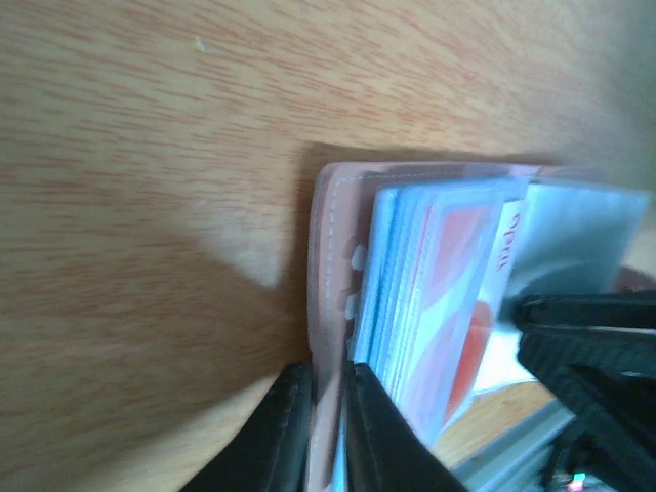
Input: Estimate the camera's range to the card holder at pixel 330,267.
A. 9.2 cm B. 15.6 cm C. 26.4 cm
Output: A.
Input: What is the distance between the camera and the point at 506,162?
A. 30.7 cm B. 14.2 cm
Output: B.
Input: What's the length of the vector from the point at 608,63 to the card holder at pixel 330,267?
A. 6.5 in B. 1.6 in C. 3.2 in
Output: A.
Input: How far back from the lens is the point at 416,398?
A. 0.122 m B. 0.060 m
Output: A.
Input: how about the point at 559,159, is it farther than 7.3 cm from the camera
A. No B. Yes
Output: B.
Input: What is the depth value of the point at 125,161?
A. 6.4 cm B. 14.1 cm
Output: A.
